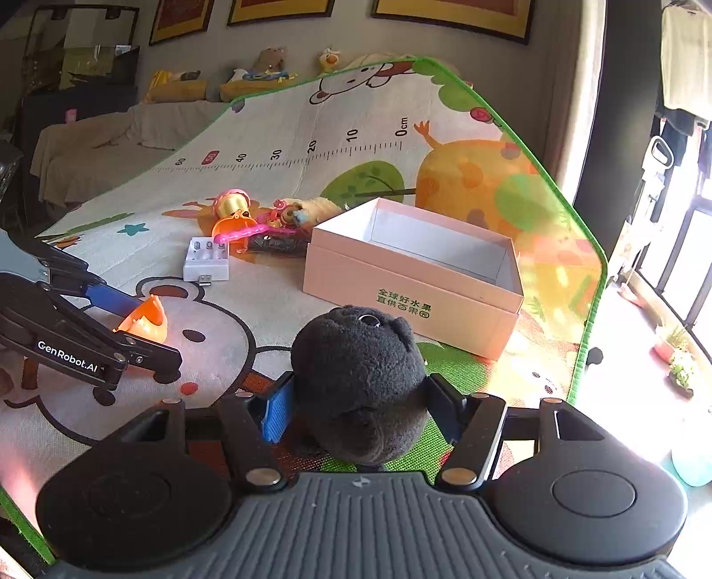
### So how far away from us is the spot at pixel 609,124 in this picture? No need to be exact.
about 724 millimeters

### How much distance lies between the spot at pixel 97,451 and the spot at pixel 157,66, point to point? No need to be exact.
about 2640 millimeters

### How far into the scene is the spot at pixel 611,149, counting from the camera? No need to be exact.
about 764 millimeters

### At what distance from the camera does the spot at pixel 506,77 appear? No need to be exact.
about 1028 millimeters

